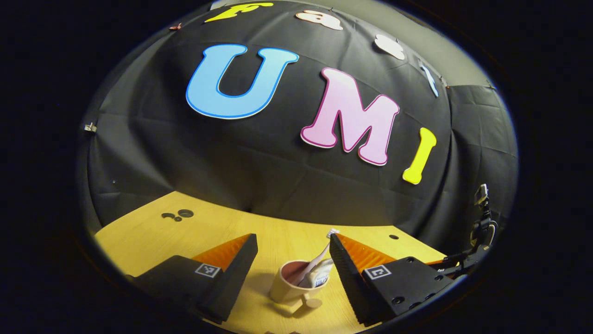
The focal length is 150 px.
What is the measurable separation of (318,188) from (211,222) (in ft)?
1.167

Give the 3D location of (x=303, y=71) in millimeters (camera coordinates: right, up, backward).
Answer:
(25, 340, -356)

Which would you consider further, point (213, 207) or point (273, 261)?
point (213, 207)

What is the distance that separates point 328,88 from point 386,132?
27.6 centimetres

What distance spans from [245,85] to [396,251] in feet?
2.586

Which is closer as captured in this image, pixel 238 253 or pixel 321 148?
pixel 238 253

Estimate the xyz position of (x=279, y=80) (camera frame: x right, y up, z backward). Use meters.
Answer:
(-0.046, 0.295, -0.354)

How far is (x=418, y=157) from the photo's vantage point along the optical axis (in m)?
0.511

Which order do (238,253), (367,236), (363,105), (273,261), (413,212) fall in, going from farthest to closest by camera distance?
(413,212), (367,236), (363,105), (273,261), (238,253)

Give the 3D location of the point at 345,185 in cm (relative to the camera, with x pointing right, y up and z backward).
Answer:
(17.2, -5.8, -48.9)

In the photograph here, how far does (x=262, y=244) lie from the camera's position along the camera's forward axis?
0.337 metres

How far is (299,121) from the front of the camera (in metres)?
0.402

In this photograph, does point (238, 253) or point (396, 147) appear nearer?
point (238, 253)

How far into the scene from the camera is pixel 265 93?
0.357 m

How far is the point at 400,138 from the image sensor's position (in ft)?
1.554

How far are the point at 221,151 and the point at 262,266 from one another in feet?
1.195

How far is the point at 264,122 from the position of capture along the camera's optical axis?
0.389 metres

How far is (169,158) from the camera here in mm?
365

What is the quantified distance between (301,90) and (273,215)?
469 mm

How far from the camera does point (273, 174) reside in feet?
1.457

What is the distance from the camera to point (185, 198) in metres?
0.417

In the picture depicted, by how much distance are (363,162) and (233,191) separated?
0.451m

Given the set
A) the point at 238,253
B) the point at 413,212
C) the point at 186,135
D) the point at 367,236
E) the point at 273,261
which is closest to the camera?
the point at 238,253
